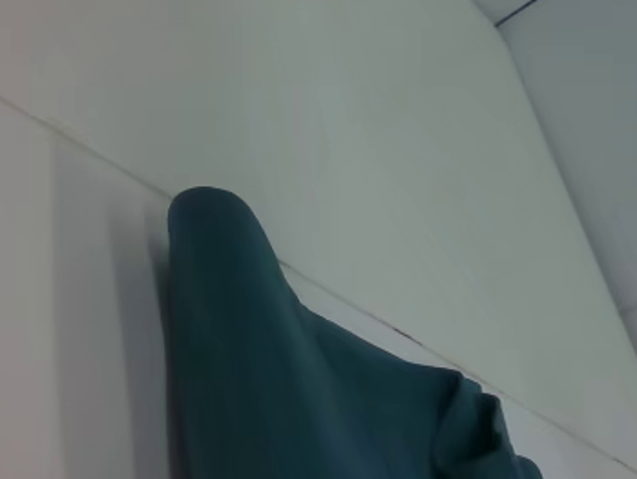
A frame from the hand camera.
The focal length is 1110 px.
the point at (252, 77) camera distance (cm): 60.5
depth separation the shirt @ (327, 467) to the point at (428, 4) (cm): 66.7
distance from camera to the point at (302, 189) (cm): 58.3
